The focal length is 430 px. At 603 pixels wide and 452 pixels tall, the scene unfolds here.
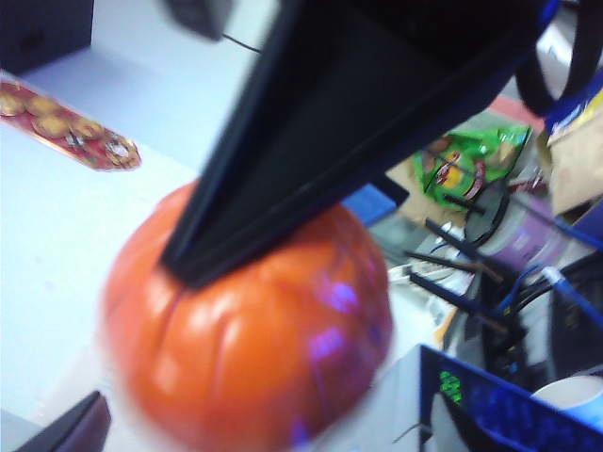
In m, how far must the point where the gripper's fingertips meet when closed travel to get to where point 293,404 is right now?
0.008

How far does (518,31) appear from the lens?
77mm

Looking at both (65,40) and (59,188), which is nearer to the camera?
(59,188)

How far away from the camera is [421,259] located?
84.0 centimetres

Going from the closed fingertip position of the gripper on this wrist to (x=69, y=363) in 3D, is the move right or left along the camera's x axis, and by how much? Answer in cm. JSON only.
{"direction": "left", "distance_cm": 33.8}

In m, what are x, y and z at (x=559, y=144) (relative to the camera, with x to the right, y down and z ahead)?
(0.373, -0.124, 0.642)

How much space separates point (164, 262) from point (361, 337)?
0.155 feet

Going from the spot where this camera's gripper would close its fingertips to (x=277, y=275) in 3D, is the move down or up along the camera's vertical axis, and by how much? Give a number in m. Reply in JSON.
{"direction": "up", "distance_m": 0.028}

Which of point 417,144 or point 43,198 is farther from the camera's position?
point 43,198

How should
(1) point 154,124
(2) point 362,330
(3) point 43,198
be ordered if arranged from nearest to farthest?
(2) point 362,330 < (3) point 43,198 < (1) point 154,124

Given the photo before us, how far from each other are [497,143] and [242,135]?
2.622 feet

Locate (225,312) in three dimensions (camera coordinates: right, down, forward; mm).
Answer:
(-17, 17, 87)

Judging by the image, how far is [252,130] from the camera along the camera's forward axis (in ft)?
0.31

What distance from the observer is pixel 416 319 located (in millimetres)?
957

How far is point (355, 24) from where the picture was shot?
0.09 m

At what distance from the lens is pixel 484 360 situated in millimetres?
555

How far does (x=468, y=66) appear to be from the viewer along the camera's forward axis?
0.08 meters

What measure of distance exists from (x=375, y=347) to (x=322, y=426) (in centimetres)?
2.2

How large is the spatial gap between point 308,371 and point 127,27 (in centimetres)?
187.7

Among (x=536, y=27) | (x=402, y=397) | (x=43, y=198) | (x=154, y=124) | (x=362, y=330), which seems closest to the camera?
(x=536, y=27)

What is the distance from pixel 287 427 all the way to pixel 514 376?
1.790 feet

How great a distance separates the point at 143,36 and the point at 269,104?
180.9 centimetres

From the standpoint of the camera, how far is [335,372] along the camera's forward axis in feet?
0.31

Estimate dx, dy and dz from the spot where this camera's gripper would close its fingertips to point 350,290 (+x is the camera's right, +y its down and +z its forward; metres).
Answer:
(0.018, -0.023, 0.003)

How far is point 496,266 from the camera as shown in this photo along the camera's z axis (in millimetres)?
693

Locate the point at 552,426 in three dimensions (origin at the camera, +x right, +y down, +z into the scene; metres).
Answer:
(0.195, 0.160, 0.344)

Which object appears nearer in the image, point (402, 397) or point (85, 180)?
point (402, 397)
